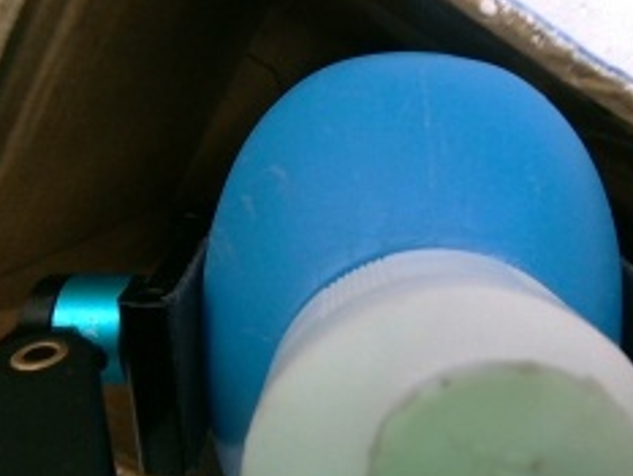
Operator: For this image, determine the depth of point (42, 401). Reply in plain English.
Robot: Point (42, 401) appears at a camera distance of 2.6 inches.
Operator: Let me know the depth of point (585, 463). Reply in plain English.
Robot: From the viewpoint of this photo, point (585, 463) is 2.1 inches away.
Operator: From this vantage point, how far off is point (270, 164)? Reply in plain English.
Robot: Point (270, 164) appears at a camera distance of 3.5 inches.
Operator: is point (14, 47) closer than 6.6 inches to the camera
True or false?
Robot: True
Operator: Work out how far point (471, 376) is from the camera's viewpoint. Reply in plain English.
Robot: The photo places point (471, 376) at a depth of 2.1 inches.
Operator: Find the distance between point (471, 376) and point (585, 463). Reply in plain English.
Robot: As the crow flies, point (471, 376) to point (585, 463) is 0.5 inches.
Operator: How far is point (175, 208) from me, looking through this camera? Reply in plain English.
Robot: From the viewpoint of this photo, point (175, 208) is 9.9 inches away.
